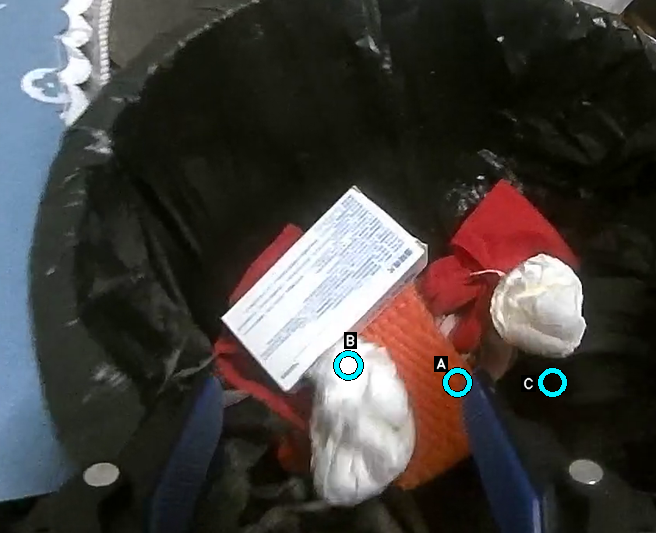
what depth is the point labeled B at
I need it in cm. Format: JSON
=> {"answer_cm": 21.9}
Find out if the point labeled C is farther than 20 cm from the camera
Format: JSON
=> {"answer": true}
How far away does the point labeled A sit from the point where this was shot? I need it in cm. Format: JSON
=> {"answer_cm": 24.3}
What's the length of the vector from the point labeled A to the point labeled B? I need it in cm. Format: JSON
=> {"answer_cm": 6.6}
